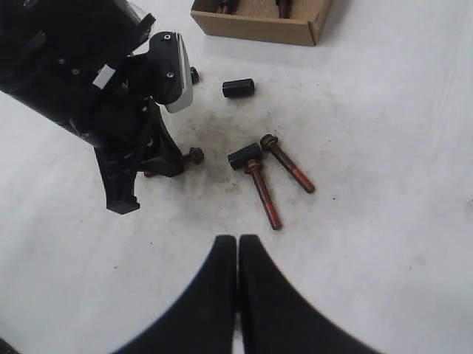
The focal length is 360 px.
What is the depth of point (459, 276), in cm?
28.4
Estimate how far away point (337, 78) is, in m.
0.38
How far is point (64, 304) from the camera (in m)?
0.40
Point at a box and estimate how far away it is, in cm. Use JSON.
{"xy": [255, 29], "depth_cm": 41.4}
